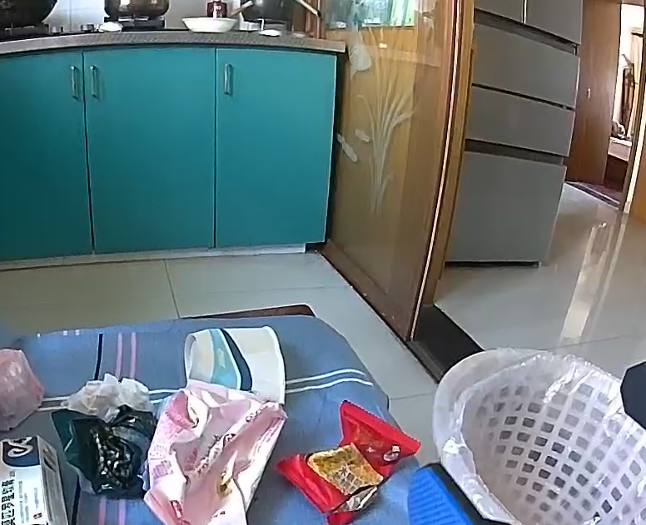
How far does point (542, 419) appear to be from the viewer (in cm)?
50.3

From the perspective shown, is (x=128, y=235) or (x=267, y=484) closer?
(x=267, y=484)

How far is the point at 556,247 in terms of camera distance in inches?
101.78

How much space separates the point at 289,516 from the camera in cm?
32.8

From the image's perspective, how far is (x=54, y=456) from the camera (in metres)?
0.336

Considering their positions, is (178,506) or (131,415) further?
(131,415)

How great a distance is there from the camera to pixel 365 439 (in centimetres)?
35.8

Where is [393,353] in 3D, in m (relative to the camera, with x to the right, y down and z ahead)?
(0.201, 0.246, 1.407)

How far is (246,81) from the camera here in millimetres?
1628

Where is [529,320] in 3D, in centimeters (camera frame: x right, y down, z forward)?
(75.1, 18.3, 173.1)

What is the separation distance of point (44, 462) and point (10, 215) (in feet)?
4.815

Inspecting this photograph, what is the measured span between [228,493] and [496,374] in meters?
0.278

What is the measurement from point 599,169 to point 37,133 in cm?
498.8

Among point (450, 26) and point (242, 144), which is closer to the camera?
point (450, 26)

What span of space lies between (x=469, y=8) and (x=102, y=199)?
1277 millimetres

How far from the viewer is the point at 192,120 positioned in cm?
161.0

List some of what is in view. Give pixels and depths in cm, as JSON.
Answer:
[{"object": "black wrapper", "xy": [106, 447], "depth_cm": 31.1}, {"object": "pink bag", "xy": [210, 465], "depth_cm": 31.9}, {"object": "fridge", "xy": [519, 39], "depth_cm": 174.2}, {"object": "white box", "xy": [27, 494], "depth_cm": 25.3}, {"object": "paper cup sleeve", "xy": [236, 357], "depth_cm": 45.4}, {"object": "red snack wrapper", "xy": [345, 472], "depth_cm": 35.1}]

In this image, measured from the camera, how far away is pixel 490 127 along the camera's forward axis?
183.7 cm
